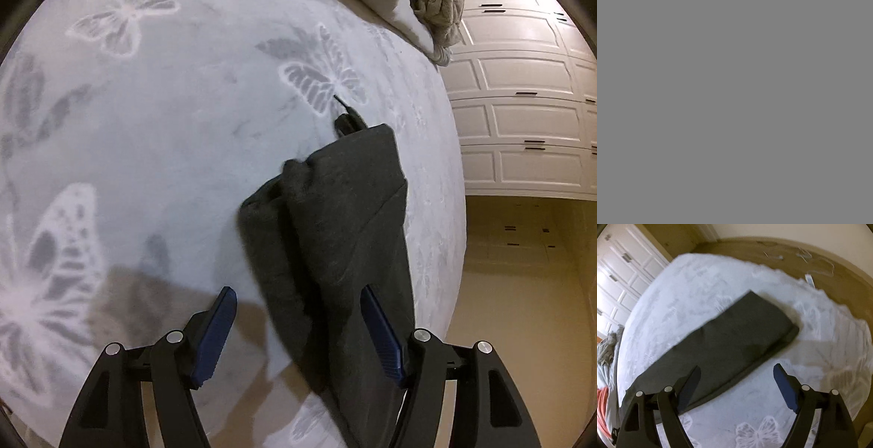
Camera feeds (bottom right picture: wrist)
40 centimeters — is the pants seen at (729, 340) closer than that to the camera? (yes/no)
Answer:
Yes.
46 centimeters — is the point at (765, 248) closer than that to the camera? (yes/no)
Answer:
No.
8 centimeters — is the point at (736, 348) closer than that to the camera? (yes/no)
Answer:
No.
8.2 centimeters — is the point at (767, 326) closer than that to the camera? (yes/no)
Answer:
No.
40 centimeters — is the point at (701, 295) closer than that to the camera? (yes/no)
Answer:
Yes.
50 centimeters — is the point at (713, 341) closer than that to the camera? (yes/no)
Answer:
Yes.
